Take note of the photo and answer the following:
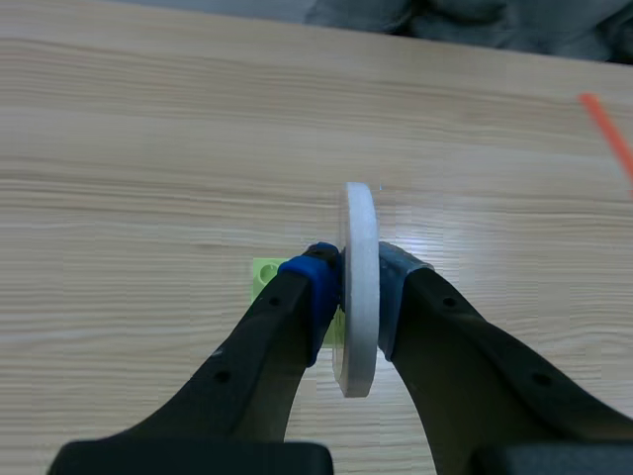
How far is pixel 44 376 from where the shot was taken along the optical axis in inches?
7.12

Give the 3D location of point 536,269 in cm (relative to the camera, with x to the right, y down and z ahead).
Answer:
(14.4, 1.6, 25.5)

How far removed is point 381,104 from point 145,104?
0.608 feet

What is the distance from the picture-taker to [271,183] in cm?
26.3

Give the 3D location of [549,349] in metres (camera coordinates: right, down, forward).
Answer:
(0.135, 0.061, 0.225)

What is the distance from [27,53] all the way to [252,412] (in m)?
0.36

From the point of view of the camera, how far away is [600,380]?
0.719ft

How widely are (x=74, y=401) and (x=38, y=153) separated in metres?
0.17

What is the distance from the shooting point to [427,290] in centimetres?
11.7

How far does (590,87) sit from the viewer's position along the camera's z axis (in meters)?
0.39

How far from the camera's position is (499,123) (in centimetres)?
33.4

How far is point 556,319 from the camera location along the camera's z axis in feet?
0.78

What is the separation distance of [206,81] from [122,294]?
0.619 feet

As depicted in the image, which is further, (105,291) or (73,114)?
(73,114)

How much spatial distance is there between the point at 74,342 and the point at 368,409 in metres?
0.15

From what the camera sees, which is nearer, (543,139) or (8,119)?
(8,119)

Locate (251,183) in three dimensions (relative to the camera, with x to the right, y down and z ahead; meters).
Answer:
(-0.045, -0.041, 0.260)

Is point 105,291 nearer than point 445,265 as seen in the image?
Yes

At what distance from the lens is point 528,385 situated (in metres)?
0.08

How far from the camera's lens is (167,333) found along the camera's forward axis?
0.20m

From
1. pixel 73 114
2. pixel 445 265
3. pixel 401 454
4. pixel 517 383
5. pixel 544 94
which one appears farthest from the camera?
pixel 544 94

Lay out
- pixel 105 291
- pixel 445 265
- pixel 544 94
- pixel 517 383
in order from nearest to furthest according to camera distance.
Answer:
1. pixel 517 383
2. pixel 105 291
3. pixel 445 265
4. pixel 544 94

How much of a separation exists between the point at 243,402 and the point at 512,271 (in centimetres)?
22.6
